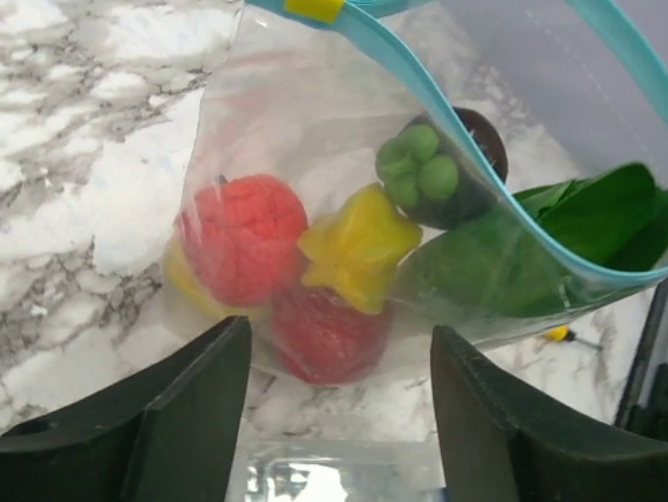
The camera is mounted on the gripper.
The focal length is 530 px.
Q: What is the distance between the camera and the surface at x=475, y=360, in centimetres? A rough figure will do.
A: 11 centimetres
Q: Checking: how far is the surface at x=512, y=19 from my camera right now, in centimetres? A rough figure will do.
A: 71 centimetres
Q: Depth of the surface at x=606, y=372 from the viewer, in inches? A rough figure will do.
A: 22 inches
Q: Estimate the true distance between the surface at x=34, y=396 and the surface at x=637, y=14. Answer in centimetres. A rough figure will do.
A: 73 centimetres
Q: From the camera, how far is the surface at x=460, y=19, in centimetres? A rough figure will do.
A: 74 centimetres
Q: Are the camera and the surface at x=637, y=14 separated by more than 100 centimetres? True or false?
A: false
